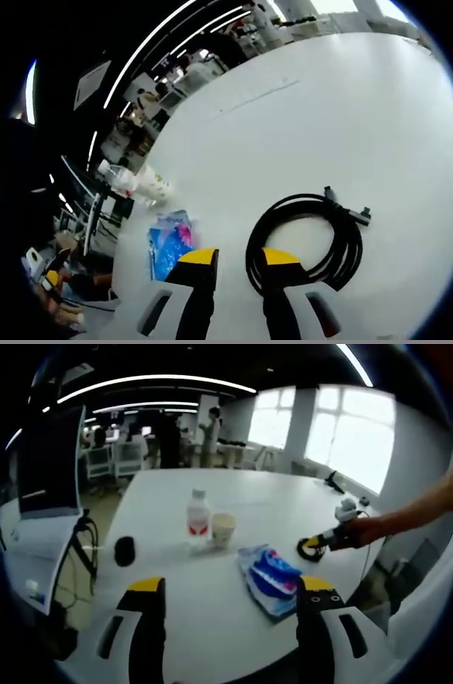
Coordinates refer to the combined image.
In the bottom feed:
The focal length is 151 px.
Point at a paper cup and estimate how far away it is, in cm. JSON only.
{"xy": [223, 529], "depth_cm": 38.7}
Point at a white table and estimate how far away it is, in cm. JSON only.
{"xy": [212, 627], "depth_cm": 22.8}
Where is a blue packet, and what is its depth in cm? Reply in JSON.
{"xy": [273, 578], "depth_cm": 32.7}
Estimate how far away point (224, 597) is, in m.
0.294
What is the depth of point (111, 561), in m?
0.294
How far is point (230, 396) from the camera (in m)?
4.595
